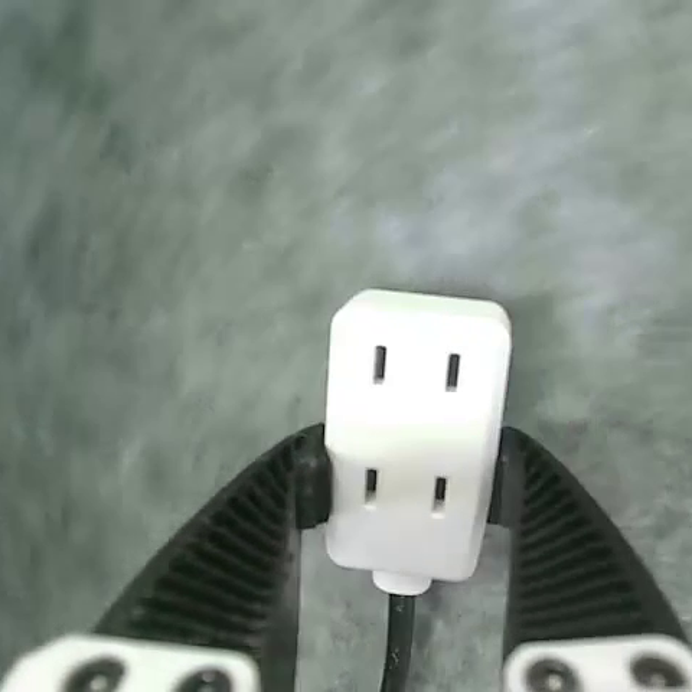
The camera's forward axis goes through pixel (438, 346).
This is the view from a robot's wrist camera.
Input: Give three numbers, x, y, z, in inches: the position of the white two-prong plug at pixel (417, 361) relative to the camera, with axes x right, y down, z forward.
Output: -0.1, 0.1, 4.4
